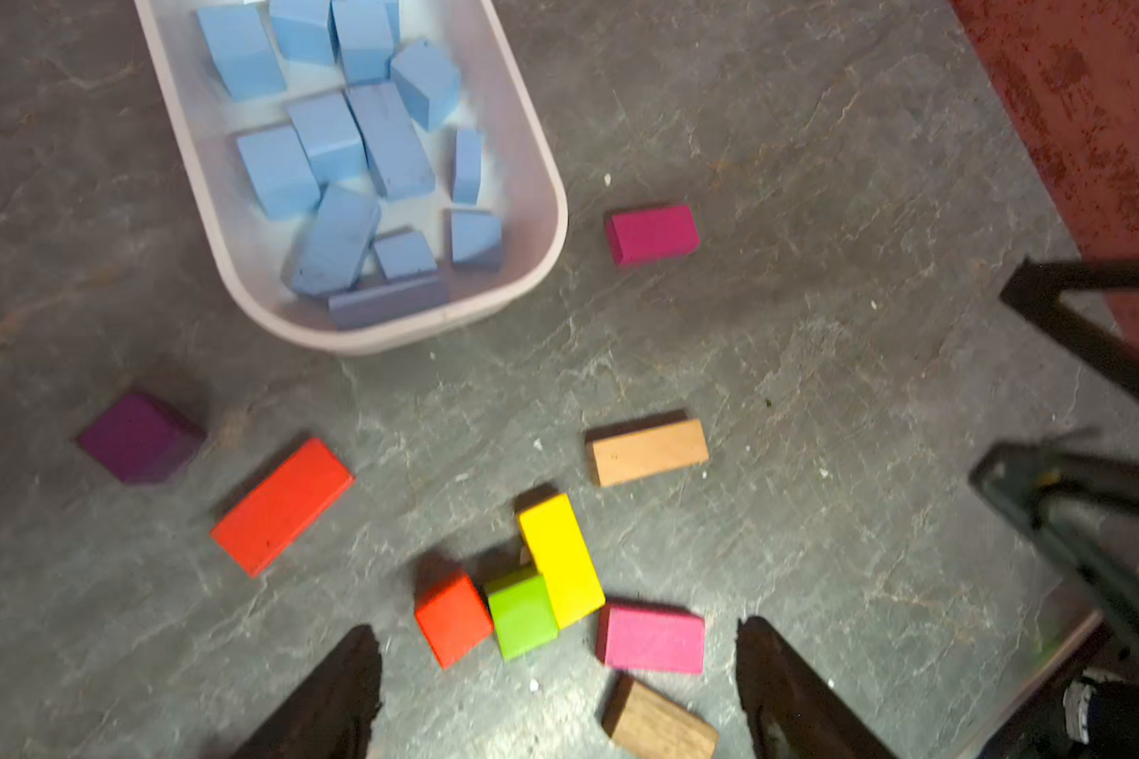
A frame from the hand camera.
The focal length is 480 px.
- Is the light-blue wooden cube located at (233, 26)'s width under 1.8 inches?
- Yes.
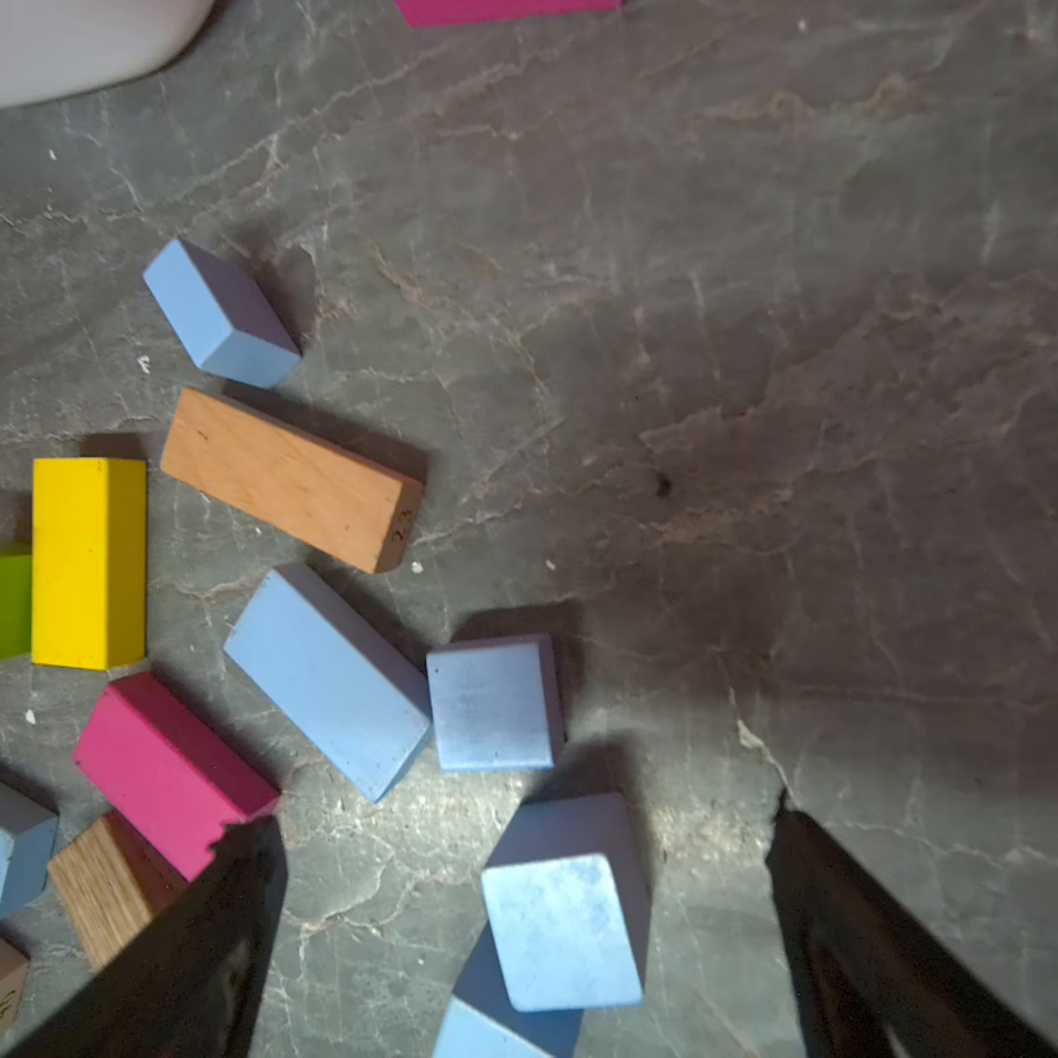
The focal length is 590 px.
- Is the wooden block located at (346, 504)'s width under 1.8 inches?
- Yes.
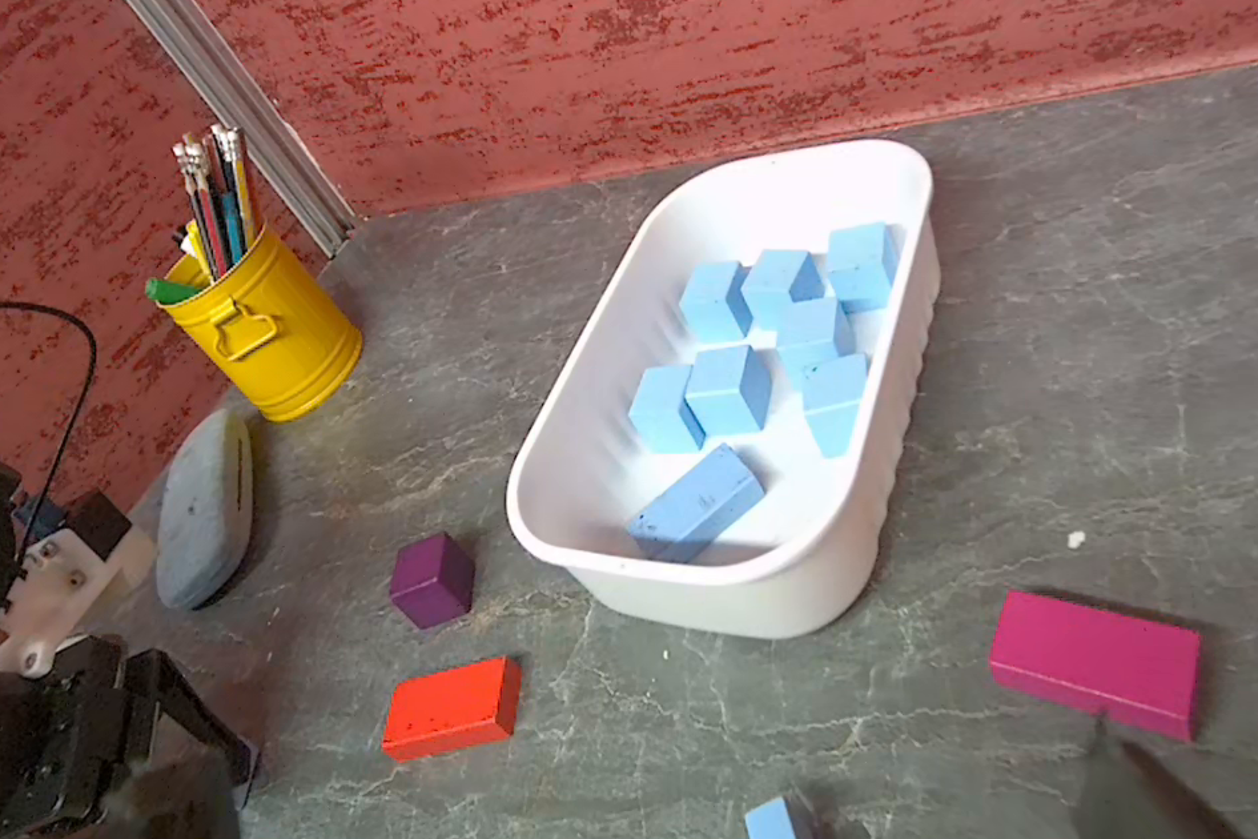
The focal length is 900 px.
- Is the pink block located at (1084, 657)'s width under 0.6 inches?
- No.
